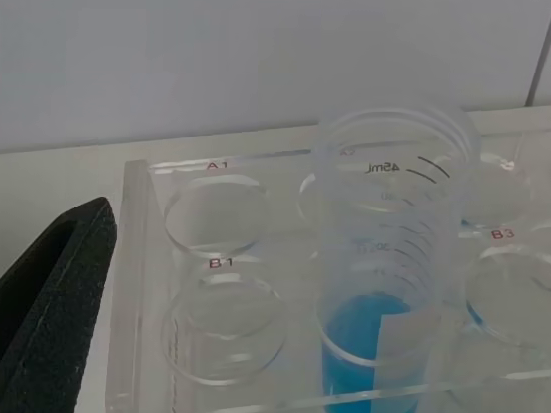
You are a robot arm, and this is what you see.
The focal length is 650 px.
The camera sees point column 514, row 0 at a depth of 11.0 in.
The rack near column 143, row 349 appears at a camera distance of 6.2 in.
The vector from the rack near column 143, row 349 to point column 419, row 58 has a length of 7.8 in.
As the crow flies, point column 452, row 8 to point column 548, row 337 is 6.5 in.
